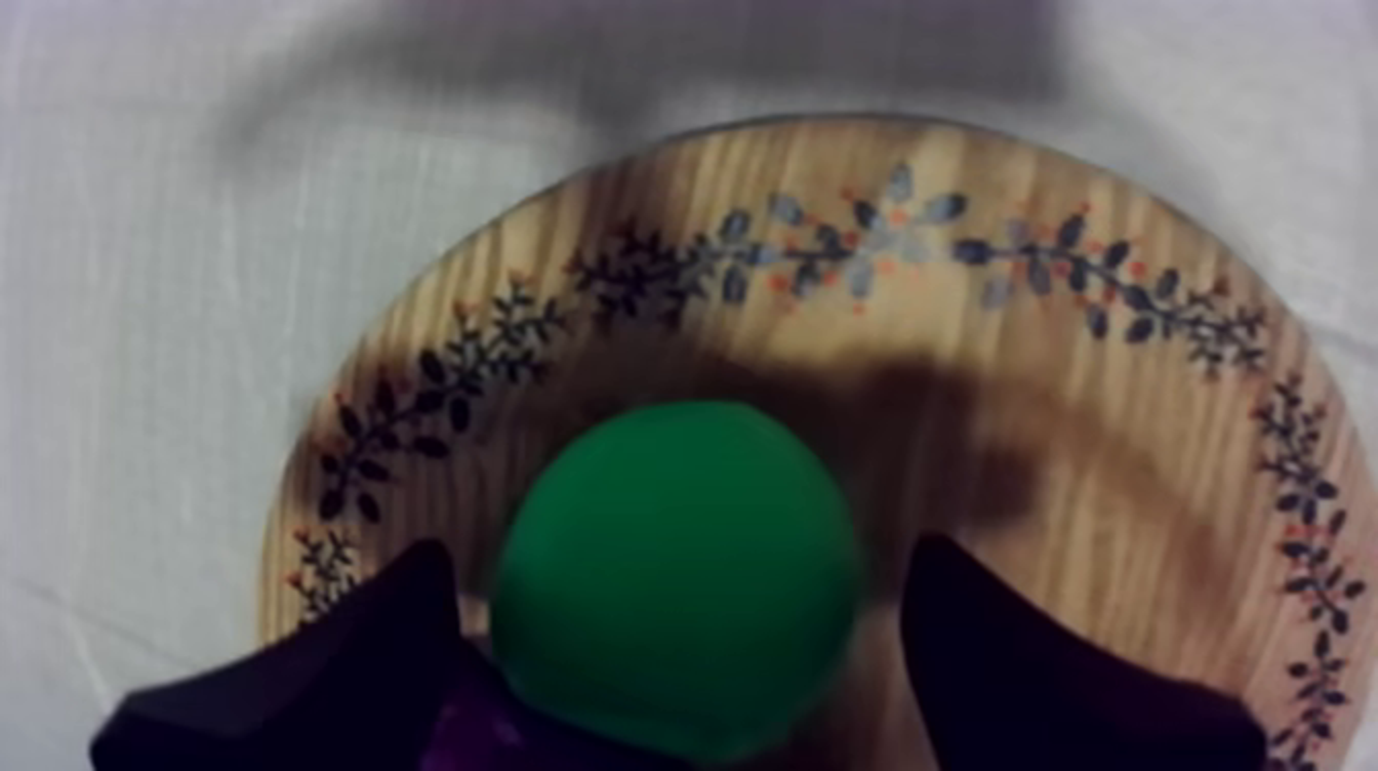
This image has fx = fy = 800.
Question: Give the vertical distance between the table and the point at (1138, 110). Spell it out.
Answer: Zero centimetres.

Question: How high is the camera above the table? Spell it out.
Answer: Seventeen centimetres.

